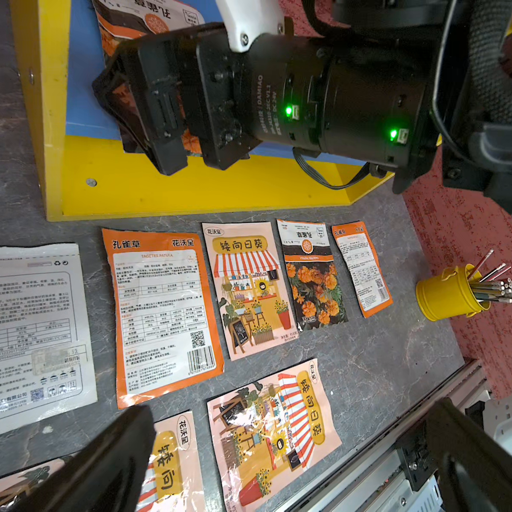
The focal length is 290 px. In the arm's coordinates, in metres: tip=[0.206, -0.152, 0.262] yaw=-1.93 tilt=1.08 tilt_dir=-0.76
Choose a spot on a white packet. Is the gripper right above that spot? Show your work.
White packet: at (2, 337)
Spot straight below the gripper: (133, 416)
Gap right in the image ~ -0.113 m
Gap up in the image ~ 0.055 m
Image right, in the arm's axes = (cos(yaw), sin(yaw)) = (cos(-1.93), sin(-1.93)) = (-0.352, -0.936)
Image up, in the arm's axes = (-sin(yaw), cos(yaw)) = (0.936, -0.352)
Move = gap right * image right + gap up * image up = -0.113 * (-0.352, -0.936) + 0.055 * (0.936, -0.352) = (0.091, 0.086) m
Goal = tip + move = (0.206, -0.152) + (0.091, 0.086) = (0.297, -0.066) m
Distance to move = sqrt(0.091**2 + 0.086**2) = 0.125 m
Lined up (within 0.02 m)? 0.125 >= 0.02, so no
